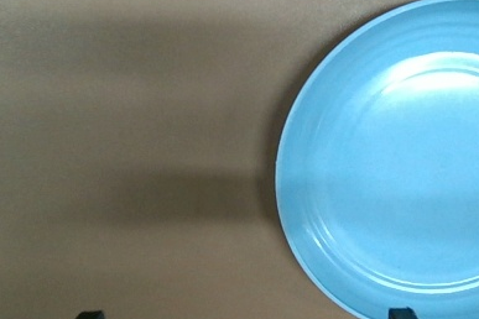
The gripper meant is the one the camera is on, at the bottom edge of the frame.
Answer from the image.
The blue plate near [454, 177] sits 169 mm from the gripper's fingertips.
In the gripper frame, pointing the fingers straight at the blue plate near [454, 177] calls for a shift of 115 mm to the right and 25 mm up.
